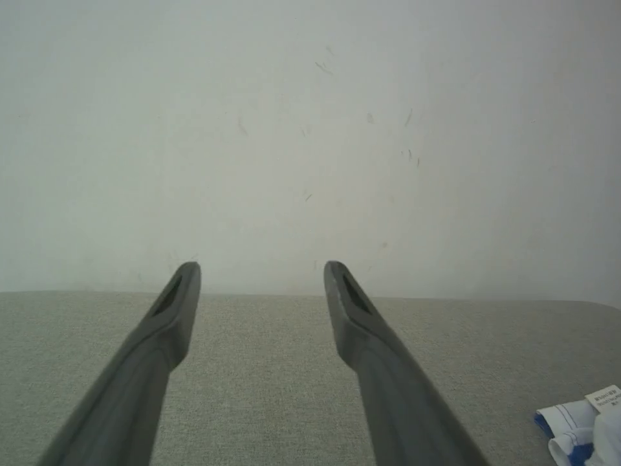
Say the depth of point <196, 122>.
about 46.5 centimeters
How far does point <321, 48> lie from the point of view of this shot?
about 46.1 centimeters
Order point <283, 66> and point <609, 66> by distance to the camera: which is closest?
point <283, 66>
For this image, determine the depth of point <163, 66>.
about 42.7 centimeters
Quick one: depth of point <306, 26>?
about 44.7 centimeters
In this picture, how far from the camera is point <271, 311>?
about 40.3 centimeters
